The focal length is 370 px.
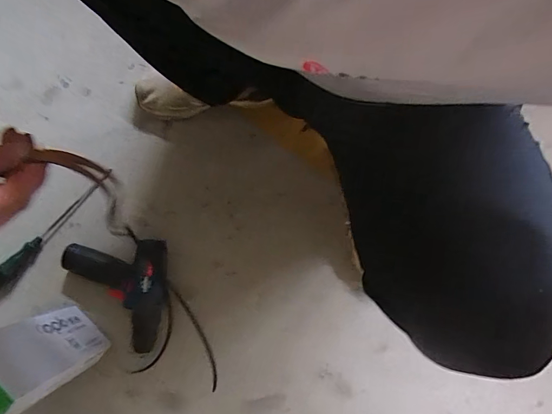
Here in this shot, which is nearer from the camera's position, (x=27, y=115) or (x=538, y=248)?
(x=538, y=248)

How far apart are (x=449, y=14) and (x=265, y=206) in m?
0.538

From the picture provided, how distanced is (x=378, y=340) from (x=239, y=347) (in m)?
0.240

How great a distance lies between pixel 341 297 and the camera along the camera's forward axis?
66.5 centimetres

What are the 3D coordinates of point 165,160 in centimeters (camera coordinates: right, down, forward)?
(-22.0, -9.2, 70.5)

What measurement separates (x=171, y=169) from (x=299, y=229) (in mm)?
275

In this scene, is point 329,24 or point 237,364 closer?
point 329,24

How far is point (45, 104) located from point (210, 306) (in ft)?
1.691

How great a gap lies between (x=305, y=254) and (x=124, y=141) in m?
0.416

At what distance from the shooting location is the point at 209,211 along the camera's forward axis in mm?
690

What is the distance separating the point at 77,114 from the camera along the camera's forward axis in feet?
2.285

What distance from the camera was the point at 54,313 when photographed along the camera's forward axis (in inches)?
20.59

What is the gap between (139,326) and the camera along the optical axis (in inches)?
22.84

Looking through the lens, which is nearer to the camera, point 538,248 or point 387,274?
point 538,248

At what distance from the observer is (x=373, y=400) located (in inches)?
25.04

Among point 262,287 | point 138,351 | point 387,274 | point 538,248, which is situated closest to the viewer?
point 538,248

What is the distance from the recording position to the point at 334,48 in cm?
25.0

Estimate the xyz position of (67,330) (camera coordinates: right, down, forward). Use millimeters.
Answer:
(-312, 185, 514)

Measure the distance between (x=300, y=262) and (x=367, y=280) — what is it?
311mm

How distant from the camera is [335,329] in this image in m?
0.648

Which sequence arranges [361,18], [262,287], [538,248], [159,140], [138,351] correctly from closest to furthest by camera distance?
[361,18] < [538,248] < [138,351] < [262,287] < [159,140]

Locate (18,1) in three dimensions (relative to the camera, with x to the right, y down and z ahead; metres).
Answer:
(-0.529, -0.421, 0.692)

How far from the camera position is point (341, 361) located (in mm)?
637
